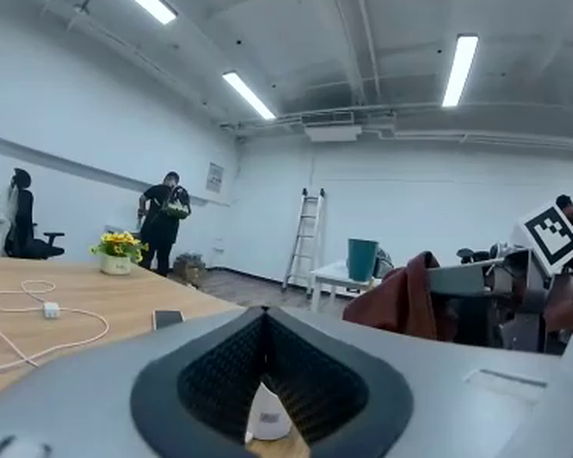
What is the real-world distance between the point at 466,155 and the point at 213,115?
15.095 ft

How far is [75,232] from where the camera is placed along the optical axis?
89.29 inches

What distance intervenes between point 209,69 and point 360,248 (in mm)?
3234

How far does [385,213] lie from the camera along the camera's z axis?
3.807 m

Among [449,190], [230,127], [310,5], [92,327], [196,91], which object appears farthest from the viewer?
[230,127]

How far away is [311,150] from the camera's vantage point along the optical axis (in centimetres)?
437.5

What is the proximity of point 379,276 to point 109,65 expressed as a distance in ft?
12.884

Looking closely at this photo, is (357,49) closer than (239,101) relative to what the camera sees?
Yes

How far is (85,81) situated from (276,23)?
2498mm

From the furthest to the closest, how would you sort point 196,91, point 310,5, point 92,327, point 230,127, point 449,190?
point 230,127 > point 449,190 > point 196,91 > point 310,5 > point 92,327

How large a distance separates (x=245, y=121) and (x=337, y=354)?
4.578 metres

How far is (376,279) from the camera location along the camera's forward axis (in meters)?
1.712

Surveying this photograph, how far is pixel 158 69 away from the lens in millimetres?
2380

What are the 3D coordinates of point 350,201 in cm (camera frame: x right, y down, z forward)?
(112.8, -47.3, 403.9)

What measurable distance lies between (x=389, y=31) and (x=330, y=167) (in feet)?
8.074

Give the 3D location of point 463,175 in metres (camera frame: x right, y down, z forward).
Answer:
(2.969, -0.799, 3.347)

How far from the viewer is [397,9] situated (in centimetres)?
183.5

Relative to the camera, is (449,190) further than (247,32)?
Yes

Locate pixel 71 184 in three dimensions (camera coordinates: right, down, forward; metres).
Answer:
(-2.627, -0.464, 2.116)

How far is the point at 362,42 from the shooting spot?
2.385m

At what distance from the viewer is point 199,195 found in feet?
13.407

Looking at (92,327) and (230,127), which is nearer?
(92,327)

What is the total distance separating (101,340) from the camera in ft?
1.233
